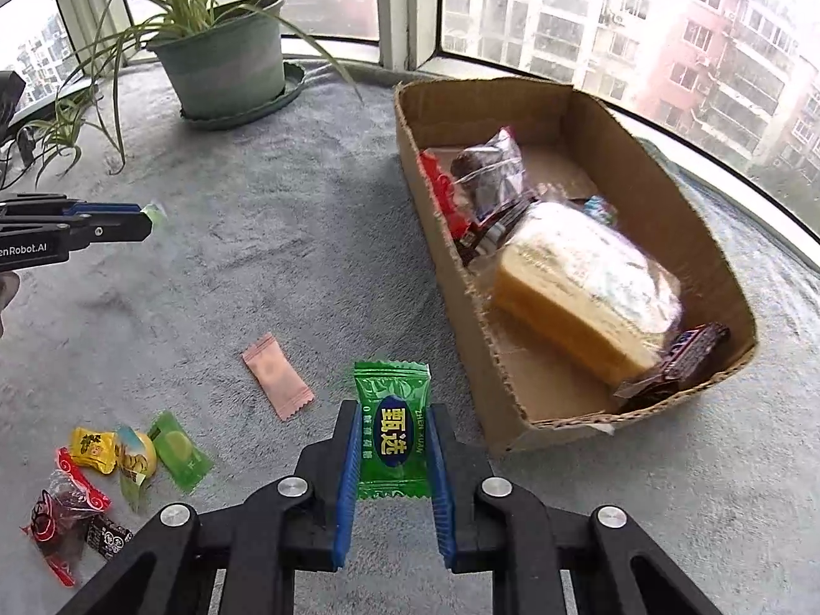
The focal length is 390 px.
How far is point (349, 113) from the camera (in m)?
0.338
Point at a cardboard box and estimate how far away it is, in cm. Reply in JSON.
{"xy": [578, 127], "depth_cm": 27.4}
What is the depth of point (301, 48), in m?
0.417
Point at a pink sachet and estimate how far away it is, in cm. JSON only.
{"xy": [287, 394], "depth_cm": 19.6}
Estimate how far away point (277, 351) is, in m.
0.207
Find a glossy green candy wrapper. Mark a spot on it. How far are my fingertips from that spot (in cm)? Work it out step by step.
Where the fingertips would meet: pixel (391, 423), depth ≈ 12.9 cm
Glossy green candy wrapper: pixel (394, 391), depth ≈ 12.5 cm
Ahead = object depth - fingertip depth = 12.5 - 12.9 = -0.4 cm
Right of the fingertips ≈ 0.1 cm
Down from the fingertips ≈ -1.2 cm
Straight-line distance = sqrt(ahead^2 + right^2 + down^2) = sqrt((-0.4)^2 + 0.1^2 + (-1.2)^2) = 1.3 cm
